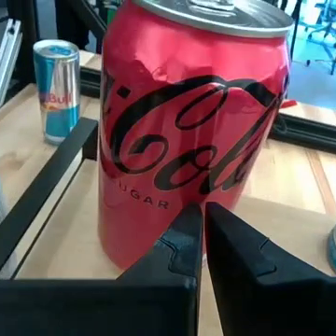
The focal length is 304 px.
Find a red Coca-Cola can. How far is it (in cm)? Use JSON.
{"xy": [191, 140], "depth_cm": 10.0}
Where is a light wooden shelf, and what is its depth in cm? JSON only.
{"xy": [70, 252], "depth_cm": 15.6}
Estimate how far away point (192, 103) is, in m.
0.093
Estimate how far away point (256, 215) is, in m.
0.199
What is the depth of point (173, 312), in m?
0.034
